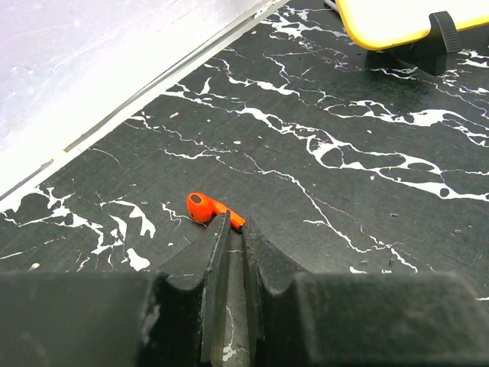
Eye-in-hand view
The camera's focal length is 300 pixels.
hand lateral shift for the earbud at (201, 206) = left by 17 millimetres
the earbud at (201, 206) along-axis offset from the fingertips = 7 millimetres
